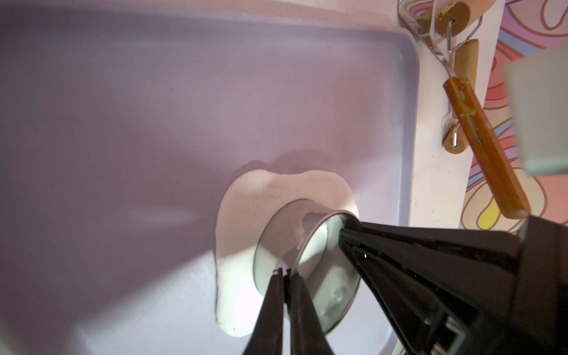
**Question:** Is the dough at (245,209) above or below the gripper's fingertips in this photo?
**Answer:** In the photo, the dough at (245,209) is above the gripper's fingertips.

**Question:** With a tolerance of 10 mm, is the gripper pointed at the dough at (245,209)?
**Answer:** No

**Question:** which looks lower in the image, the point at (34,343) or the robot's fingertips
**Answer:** The point at (34,343) is lower in the image.

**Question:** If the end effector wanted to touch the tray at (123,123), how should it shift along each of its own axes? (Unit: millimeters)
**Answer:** Shift 60 mm left, 70 mm up and 12 mm forward.

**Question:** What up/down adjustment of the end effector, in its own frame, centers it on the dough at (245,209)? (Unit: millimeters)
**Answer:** Move the gripper 21 mm up.

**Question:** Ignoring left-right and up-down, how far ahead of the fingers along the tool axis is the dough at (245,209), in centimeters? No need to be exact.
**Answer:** Something like 3 cm.

